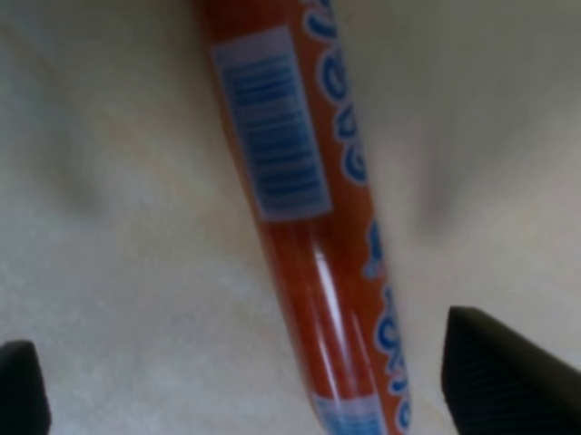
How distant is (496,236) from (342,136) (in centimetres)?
5.7

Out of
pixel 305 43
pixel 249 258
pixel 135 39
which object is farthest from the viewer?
pixel 249 258

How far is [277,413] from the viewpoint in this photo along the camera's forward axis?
0.564ft

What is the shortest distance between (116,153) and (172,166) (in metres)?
0.014

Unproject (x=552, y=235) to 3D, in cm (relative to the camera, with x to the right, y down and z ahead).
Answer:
(6.7, 0.2, 14.7)

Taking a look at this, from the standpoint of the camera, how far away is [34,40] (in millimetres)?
132

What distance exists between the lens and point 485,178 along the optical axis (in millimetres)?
141

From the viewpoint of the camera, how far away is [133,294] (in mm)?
158

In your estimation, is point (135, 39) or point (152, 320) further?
point (152, 320)

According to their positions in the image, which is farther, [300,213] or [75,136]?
[75,136]

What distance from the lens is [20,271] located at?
0.511 ft

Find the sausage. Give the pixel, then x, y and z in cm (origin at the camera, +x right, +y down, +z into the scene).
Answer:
[309, 236], at (0.3, 0.1, 12.1)

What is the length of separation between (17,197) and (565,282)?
14.7cm

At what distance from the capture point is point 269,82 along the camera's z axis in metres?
0.109

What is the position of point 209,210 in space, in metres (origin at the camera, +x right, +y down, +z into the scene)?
(-0.023, -0.005, 0.147)

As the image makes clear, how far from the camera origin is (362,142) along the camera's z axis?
139 millimetres

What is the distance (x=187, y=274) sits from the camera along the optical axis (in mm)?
155

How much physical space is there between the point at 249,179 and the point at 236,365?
2.71 inches
